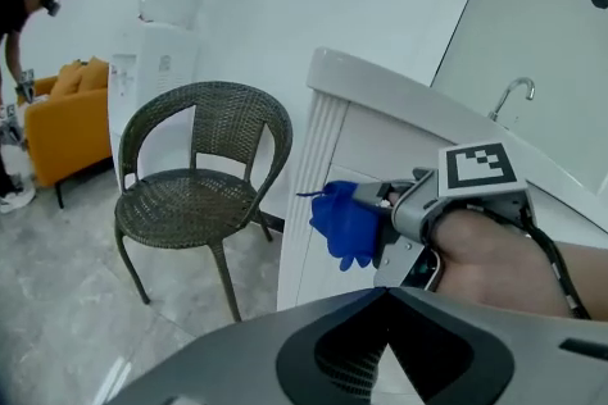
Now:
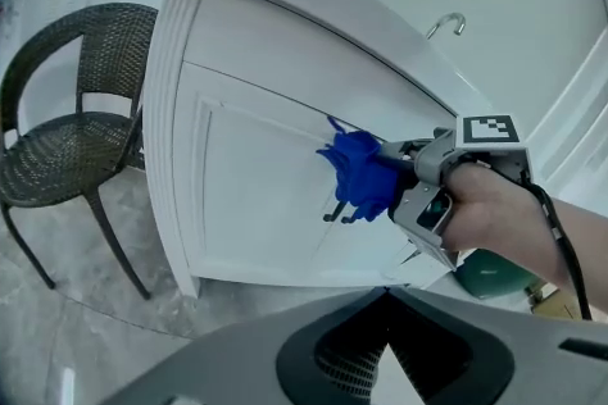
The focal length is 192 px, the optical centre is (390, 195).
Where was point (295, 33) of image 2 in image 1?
[426, 146]
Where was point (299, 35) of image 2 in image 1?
[429, 147]
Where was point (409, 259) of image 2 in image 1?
hidden
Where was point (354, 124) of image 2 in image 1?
hidden
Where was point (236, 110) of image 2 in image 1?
hidden
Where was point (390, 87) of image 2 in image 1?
hidden
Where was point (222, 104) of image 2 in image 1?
hidden
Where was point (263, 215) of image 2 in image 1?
hidden
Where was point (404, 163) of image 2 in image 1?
moved
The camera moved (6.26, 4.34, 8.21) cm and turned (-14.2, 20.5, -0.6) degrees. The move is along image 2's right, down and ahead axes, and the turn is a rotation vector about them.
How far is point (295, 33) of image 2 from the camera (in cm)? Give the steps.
Same point in image 1: (426, 146)
Lens distortion: too large to triangulate
Depth by eye ≈ 16.3 cm
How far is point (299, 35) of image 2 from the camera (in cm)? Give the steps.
Same point in image 1: (429, 147)
Lens distortion: too large to triangulate
Depth by eye ≈ 16.5 cm
